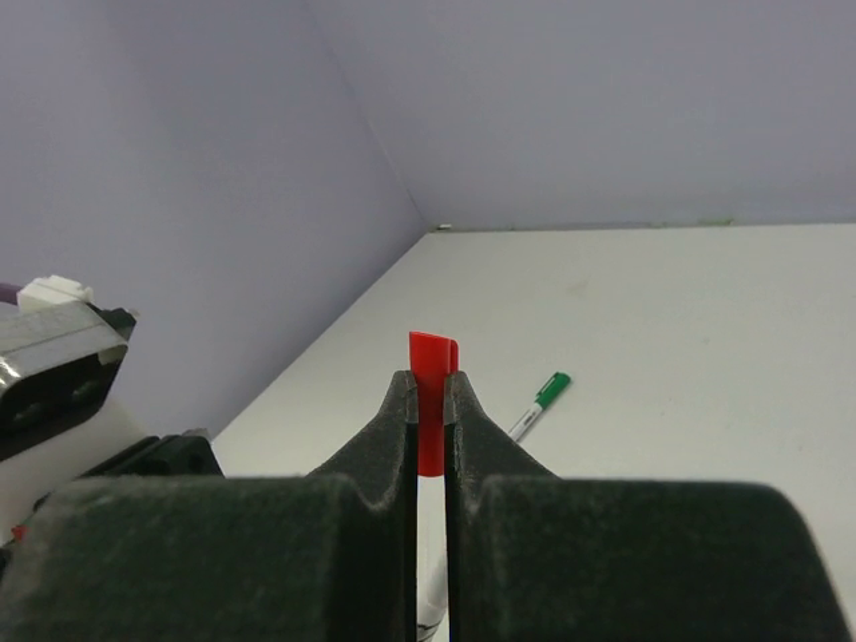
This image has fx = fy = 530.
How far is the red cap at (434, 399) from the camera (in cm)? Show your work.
Actual size: about 3.7 cm
Edge pixels: (434, 336), (434, 475)
Size in the image = 475 - 336 = 139 px
Depth = focal length * actual size / size in the image = 530 * 3.7 / 139 = 14.1 cm
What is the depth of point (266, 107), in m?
0.738
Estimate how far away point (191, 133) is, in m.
0.680
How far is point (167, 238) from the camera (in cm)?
67.9
